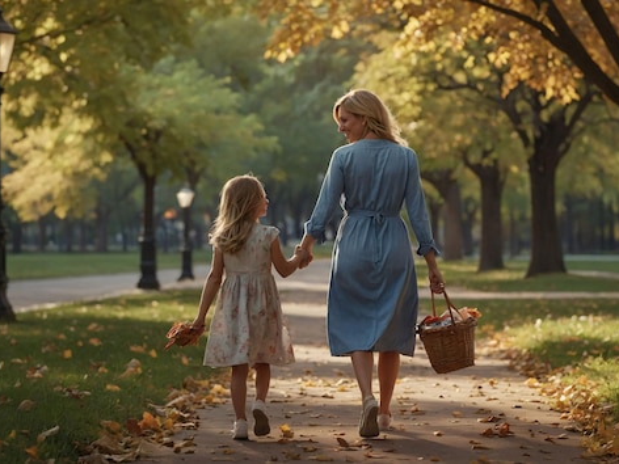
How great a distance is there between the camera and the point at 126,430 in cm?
808

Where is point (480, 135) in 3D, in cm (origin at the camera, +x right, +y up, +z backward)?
(447, 252, -3471)

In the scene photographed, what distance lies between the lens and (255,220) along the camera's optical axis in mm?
8108

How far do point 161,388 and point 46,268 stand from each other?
3840cm

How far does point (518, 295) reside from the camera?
28.4 m

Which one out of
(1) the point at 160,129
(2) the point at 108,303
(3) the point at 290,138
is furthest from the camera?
(3) the point at 290,138

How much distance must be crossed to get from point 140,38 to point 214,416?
1375 cm

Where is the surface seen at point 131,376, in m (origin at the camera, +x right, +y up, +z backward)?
(-1.45, -1.18, -10.87)

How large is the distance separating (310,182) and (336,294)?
211 feet

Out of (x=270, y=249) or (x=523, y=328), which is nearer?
(x=270, y=249)

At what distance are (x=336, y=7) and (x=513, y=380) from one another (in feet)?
28.6

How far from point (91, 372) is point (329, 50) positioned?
42420mm

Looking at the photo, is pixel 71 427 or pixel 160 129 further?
pixel 160 129

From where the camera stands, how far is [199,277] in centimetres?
4256

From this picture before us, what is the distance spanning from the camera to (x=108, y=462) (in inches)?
278

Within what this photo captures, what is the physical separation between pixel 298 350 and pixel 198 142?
2096 centimetres

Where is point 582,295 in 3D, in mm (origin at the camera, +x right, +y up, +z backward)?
(5733, -1334, -27798)

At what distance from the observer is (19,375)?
34.8ft

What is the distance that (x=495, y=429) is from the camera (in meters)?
8.22

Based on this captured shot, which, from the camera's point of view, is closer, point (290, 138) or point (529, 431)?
point (529, 431)

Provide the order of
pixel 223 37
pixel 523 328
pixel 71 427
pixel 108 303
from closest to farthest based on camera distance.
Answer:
pixel 71 427
pixel 523 328
pixel 108 303
pixel 223 37

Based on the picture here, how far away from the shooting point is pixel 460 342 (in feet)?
26.2

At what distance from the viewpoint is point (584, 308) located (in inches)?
849
